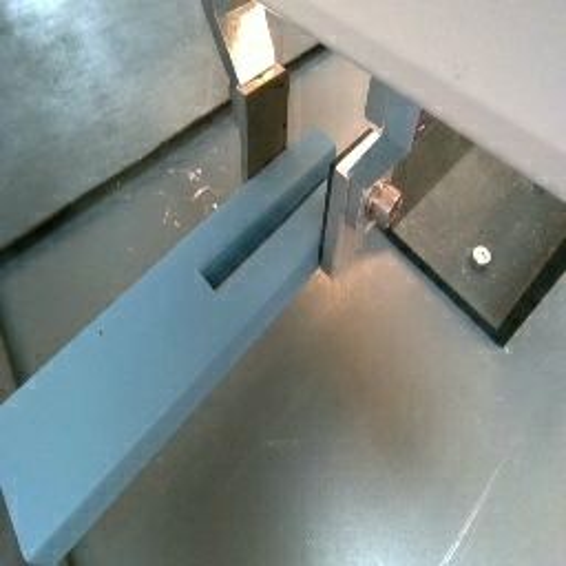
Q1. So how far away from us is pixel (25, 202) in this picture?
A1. 21.6 cm.

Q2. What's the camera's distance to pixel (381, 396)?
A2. 17.5 cm.

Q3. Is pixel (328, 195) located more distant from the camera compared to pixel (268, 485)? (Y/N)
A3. N.

